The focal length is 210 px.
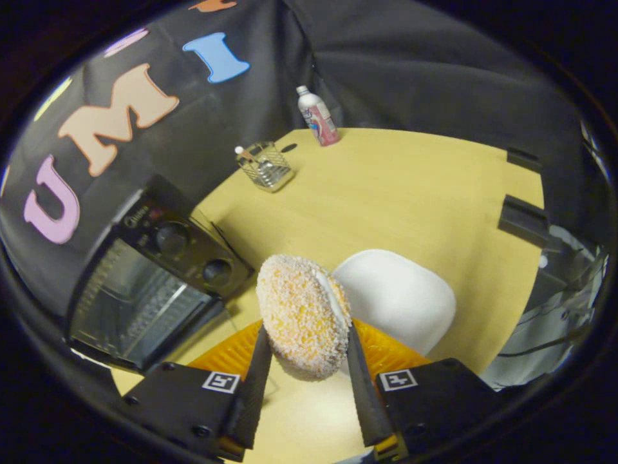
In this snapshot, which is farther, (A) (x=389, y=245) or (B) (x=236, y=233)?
(B) (x=236, y=233)

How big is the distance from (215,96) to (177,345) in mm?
758

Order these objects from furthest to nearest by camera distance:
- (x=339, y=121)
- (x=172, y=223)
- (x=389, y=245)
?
(x=339, y=121) > (x=389, y=245) > (x=172, y=223)

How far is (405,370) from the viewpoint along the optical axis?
6.0cm

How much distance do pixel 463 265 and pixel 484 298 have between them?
4.9cm

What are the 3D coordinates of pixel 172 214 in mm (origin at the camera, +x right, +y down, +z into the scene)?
(-132, -20, 172)

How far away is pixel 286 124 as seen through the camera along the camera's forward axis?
0.710m

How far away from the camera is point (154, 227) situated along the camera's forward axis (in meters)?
0.163

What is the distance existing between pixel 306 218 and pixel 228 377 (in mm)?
295

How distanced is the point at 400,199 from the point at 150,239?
315 millimetres

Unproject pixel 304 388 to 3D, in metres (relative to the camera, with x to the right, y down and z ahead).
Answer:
(-0.005, 0.175, 0.152)

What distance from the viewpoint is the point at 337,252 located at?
0.263 metres

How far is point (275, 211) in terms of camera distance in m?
0.394

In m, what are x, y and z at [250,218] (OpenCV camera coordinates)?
(-0.119, -0.033, 0.420)

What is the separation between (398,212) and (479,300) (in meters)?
0.168

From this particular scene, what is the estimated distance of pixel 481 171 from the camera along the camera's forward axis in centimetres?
24.3

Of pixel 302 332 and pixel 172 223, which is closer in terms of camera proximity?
pixel 302 332

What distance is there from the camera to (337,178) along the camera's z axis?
0.389 m

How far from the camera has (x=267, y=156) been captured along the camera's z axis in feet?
1.333

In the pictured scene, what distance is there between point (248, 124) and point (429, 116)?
648 mm

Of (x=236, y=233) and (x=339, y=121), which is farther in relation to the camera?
(x=339, y=121)

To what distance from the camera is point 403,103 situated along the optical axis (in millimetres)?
585

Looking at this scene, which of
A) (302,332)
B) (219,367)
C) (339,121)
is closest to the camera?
(219,367)
